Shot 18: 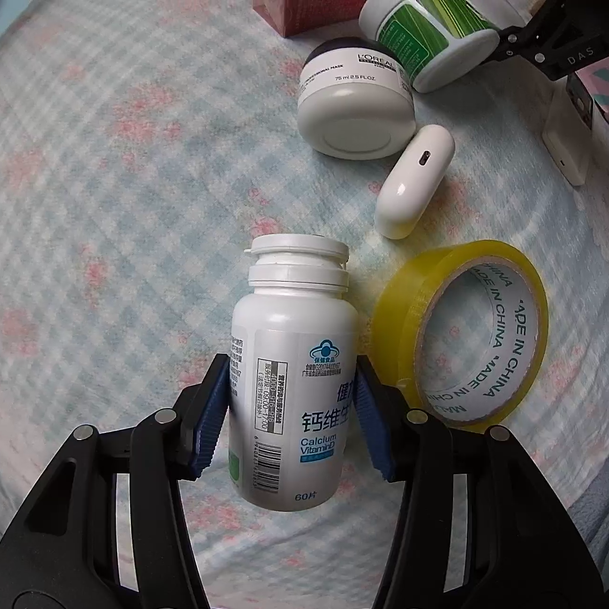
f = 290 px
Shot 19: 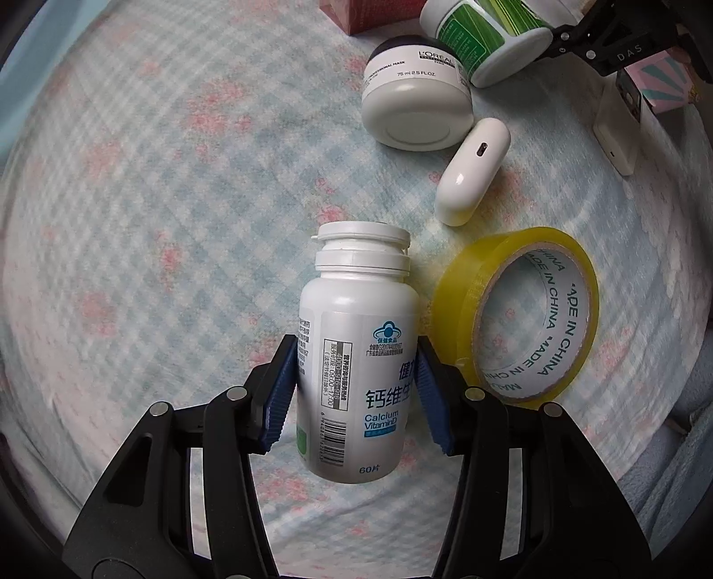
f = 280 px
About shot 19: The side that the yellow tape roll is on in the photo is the right.
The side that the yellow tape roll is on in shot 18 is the right.
